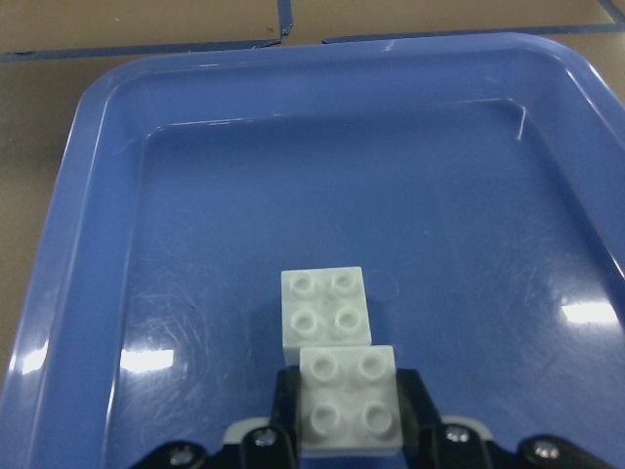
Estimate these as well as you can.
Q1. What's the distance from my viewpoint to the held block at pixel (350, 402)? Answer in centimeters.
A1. It's roughly 14.5 cm from the lens.

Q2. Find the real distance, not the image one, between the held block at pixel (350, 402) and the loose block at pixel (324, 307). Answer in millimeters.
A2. It's about 38 mm.

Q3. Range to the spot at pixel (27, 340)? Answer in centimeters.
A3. I'd say 15.2 cm.

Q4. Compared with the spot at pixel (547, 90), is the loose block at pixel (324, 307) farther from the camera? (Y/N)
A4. N.

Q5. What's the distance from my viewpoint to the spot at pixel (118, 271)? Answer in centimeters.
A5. Estimated at 19.9 cm.

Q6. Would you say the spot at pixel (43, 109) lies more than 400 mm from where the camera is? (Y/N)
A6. N.

